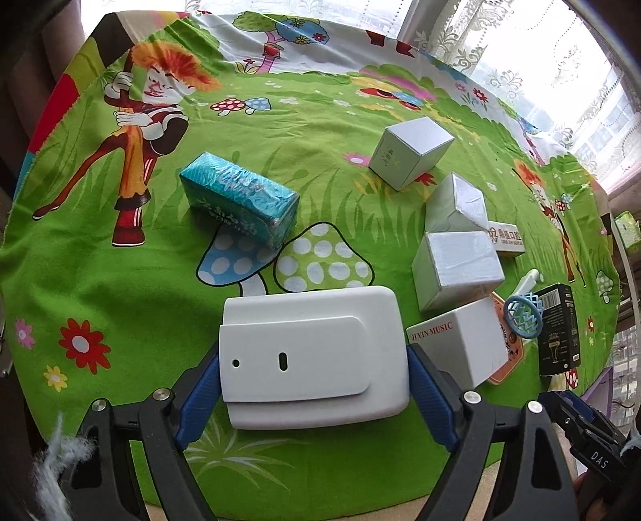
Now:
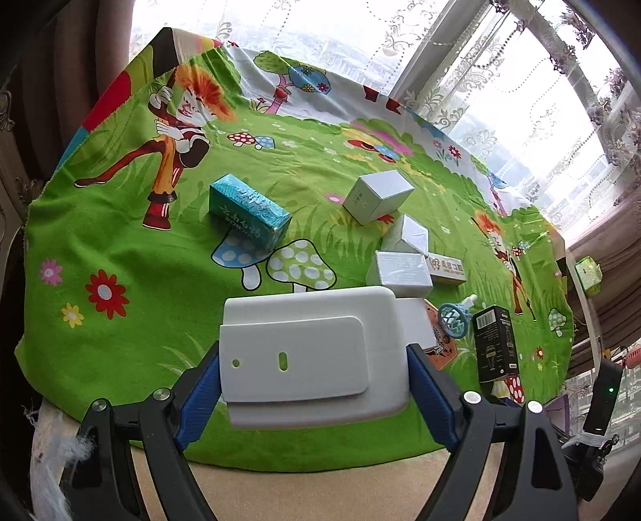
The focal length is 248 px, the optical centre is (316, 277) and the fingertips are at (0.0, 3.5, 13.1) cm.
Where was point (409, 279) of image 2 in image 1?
[476, 273]
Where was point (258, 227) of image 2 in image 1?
[251, 221]
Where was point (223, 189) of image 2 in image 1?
[197, 176]
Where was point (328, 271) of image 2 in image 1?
[362, 264]
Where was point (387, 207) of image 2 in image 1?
[426, 164]
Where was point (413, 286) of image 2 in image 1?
[483, 282]
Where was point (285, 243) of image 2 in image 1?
[297, 232]
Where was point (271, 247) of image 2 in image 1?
[277, 242]
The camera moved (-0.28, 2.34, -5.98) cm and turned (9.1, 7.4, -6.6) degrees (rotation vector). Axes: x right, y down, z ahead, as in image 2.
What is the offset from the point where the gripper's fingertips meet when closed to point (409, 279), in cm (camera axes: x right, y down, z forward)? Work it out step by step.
In image 1: (476, 273)
Lens distortion: noticeable, but triangulation still works here
Corrected for the turn = (476, 273) rotated by (-9.1, -7.4, 6.6) degrees = (433, 327)
Disparity in y = 327 - 279 = 48 px
Pixels from centre = 327 - 277 = 50 px
Depth = (focal length * move down - pixels from centre * move ahead) / disparity = (248 * 2.34 - 50 * (-5.98)) / 48 = (580.32 - (-299)) / 48 = 879.32 / 48 = 18.3 cm
Right of the camera: about 7.2 cm
Down from the camera: about 0.2 cm
Offset = (right, down, depth) - fingertips = (7.2, 0.2, 18.3) - (0.0, 3.5, 13.1) = (7.2, -3.3, 5.2) cm
Is that point where the fingertips would close? no
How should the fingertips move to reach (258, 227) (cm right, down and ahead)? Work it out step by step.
In image 1: (251, 221)
Lens distortion: small
Corrected for the turn = (251, 221) rotated by (-9.1, -7.4, 6.6) degrees = (222, 251)
Disparity in x = 222 - 258 = -36 px
Pixels from centre = 222 - 316 = -94 px
Depth = (focal length * move right - pixels from centre * move ahead) / disparity = (248 * (-0.28) - (-94) * (-5.98)) / (-36) = (-69.44 - 562.12) / (-36) = -631.56 / (-36) = 17.5 cm
Right of the camera = (x - centre x) * depth / focal length = (258 - 316) * 17.5 / 248 = -4.1 cm
Down from the camera = (y - centre y) * depth / focal length = (227 - 277) * 17.5 / 248 = -3.5 cm
Offset = (right, down, depth) - fingertips = (-4.1, -3.5, 17.5) - (0.0, 3.5, 13.1) = (-4.1, -7.0, 4.4) cm
Is that point where the fingertips would close? no
